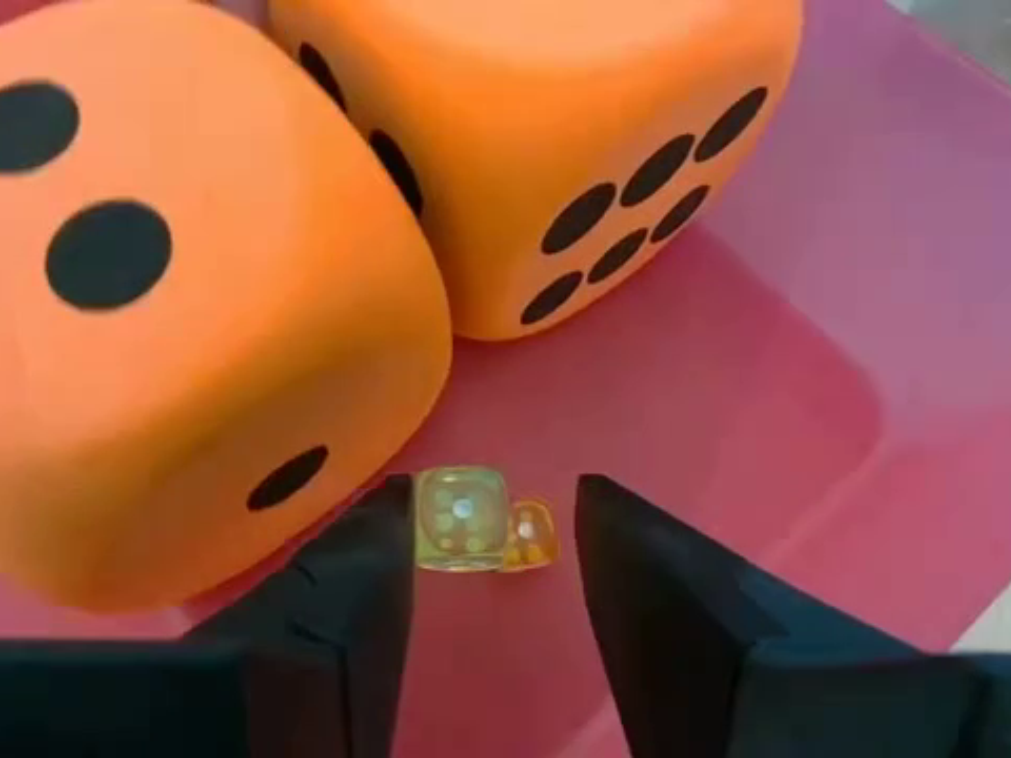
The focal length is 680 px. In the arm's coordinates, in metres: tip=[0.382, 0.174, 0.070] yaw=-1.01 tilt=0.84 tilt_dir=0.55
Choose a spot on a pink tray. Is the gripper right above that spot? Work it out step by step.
Pink tray: pixel (841, 340)
Going straight down, the gripper lands at: (466, 584)
Offset right in the picture ≈ 0.099 m
Offset up in the picture ≈ 0.060 m
Picture right, in the arm's axes = (cos(yaw), sin(yaw)) = (cos(-1.01), sin(-1.01)) = (0.532, -0.847)
Picture up, in the arm's axes = (-sin(yaw), cos(yaw)) = (0.847, 0.532)
Move = offset right × picture right + offset up × picture up = 0.099 × (0.532, -0.847) + 0.060 × (0.847, 0.532) = (0.103, -0.052) m
Target = tip + move = (0.382, 0.174) + (0.103, -0.052) = (0.485, 0.122) m
Length of the move = √(0.103² + (-0.052)²) = 0.115 m
Lined up (within 0.02 m)? 0.115 ≥ 0.02, so no
